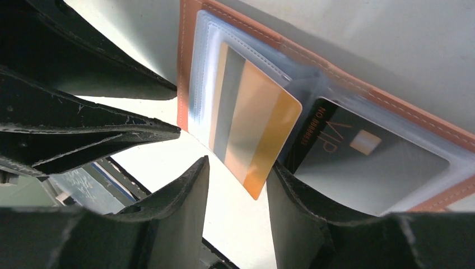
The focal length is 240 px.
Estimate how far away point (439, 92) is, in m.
0.092
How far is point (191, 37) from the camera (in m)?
0.137
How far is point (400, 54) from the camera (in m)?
0.092
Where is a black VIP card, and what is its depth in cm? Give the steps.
Position in the image: (359, 151)
Edges: (298, 133), (412, 191)
Span in the image = sqrt((412 - 298)^2 + (191 - 133)^2) = 128 px
Real span ≈ 6.2 cm
Depth = focal length * real span / span in the image = 240 * 6.2 / 128 = 11.6 cm
